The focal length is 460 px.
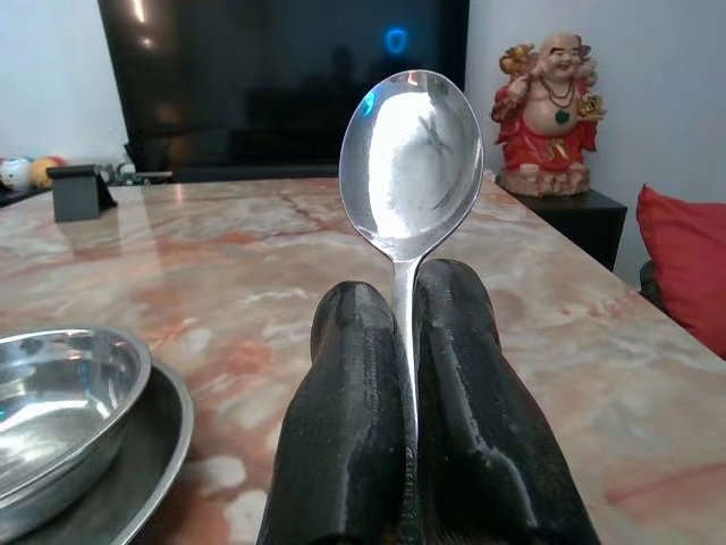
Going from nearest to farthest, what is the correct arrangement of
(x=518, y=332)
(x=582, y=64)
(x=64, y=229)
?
(x=518, y=332)
(x=64, y=229)
(x=582, y=64)

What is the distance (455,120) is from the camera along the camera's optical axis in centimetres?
12.2

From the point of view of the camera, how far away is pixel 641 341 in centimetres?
33.7

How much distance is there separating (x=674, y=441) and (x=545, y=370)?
0.081m

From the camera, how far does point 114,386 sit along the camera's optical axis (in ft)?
0.841

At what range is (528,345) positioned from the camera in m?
0.336

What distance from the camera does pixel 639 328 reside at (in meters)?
0.353

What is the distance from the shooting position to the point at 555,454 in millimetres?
61

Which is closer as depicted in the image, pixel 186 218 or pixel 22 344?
pixel 22 344

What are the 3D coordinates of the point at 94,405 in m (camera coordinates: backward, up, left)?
(-0.261, -0.074, 0.154)

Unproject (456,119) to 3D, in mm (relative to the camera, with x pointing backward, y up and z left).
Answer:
(-122, 41, -24)

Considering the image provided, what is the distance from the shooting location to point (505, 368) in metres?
0.069

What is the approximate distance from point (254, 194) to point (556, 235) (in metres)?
0.496

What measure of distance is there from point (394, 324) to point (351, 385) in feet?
0.104

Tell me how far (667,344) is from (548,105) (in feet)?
3.732

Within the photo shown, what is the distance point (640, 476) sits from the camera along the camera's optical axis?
0.226 metres

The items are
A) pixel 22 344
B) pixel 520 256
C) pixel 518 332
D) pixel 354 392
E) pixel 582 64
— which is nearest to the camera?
pixel 354 392

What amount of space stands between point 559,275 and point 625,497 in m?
0.260

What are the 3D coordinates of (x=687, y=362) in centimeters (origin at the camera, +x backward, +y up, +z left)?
(-31.1, -5.9, -21.8)

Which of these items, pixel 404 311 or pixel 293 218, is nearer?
pixel 404 311

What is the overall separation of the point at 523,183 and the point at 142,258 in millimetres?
1125

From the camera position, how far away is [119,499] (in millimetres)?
218

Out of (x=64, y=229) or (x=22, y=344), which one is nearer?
(x=22, y=344)
